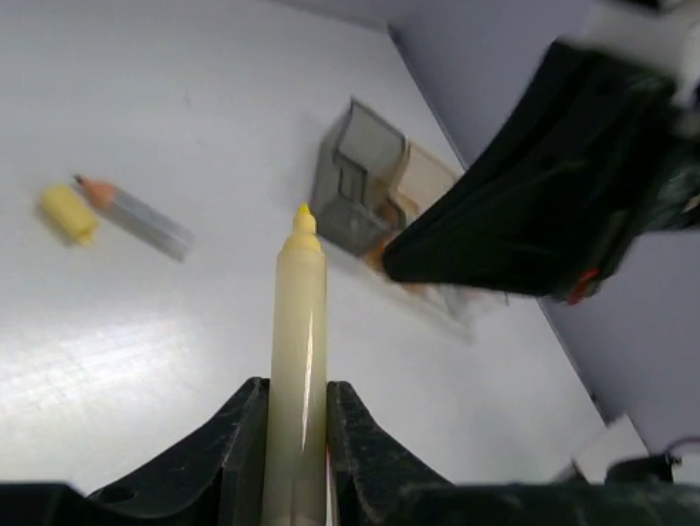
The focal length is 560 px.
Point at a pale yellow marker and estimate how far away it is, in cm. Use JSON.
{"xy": [296, 428], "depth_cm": 12.1}
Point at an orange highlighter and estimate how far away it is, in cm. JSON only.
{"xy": [151, 225], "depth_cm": 45.6}
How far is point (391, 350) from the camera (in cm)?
56.8
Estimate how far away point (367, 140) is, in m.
0.633
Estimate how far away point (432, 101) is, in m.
0.924
